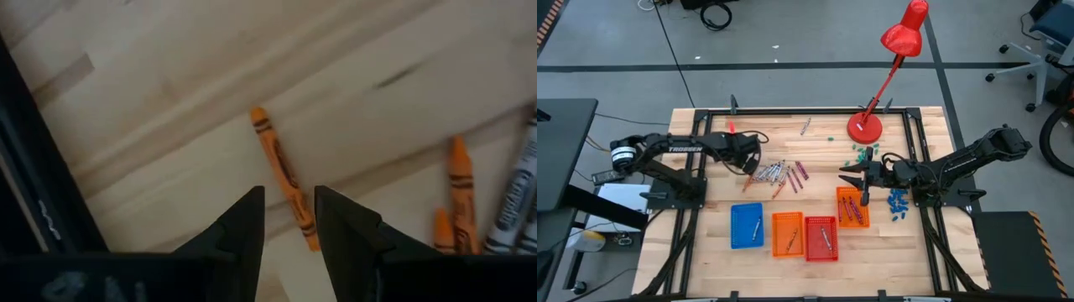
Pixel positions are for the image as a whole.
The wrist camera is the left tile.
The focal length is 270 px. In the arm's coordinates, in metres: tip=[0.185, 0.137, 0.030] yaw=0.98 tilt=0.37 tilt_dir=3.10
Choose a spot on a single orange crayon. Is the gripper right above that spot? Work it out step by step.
Single orange crayon: pixel (282, 168)
Spot straight below the gripper: (303, 185)
Gap right in the picture ≈ -0.012 m
Gap up in the picture ≈ 0.010 m
Picture right, in the arm's axes = (cos(yaw), sin(yaw)) = (cos(0.98), sin(0.98)) = (0.557, 0.830)
Picture up, in the arm's axes = (-sin(yaw), cos(yaw)) = (-0.830, 0.557)
Move = gap right × picture right + gap up × picture up = -0.012 × (0.557, 0.830) + 0.010 × (-0.830, 0.557) = (-0.015, -0.004) m
Target = tip + move = (0.185, 0.137) + (-0.015, -0.004) = (0.170, 0.133) m
Length of the move = √((-0.015)² + (-0.004)²) = 0.016 m
Lined up (within 0.02 m)? 0.016 < 0.02, so yes
